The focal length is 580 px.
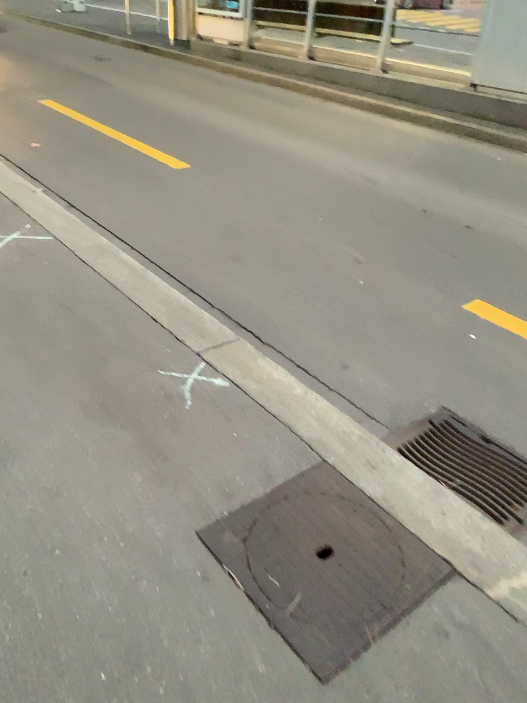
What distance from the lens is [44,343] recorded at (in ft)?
7.92

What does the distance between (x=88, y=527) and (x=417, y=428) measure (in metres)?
1.31

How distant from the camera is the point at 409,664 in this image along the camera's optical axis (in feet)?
4.53

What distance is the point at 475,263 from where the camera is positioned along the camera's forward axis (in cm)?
366

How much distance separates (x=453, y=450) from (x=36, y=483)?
148 centimetres

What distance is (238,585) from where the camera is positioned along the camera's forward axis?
1534mm

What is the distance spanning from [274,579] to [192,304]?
1615mm

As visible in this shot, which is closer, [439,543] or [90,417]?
[439,543]

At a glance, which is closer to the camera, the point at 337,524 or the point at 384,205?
the point at 337,524

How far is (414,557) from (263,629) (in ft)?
1.62

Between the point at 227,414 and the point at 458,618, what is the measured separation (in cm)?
100

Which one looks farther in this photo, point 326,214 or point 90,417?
point 326,214

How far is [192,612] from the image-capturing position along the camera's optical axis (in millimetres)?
1448

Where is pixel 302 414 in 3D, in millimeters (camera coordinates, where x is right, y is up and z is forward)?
(147, -264, 2170)

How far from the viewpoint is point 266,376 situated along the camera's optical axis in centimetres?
238

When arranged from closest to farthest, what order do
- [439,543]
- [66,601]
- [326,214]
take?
[66,601], [439,543], [326,214]

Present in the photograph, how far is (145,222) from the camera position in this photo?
389 cm

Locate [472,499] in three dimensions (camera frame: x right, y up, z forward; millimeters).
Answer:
(729, -542, 2023)

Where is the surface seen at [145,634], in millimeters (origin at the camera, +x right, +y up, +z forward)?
(-279, -693, 1389)

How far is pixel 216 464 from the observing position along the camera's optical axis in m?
1.90

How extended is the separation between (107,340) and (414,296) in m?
1.69

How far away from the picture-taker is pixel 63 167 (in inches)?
187

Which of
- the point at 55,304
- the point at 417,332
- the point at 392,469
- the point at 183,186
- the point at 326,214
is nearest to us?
the point at 392,469
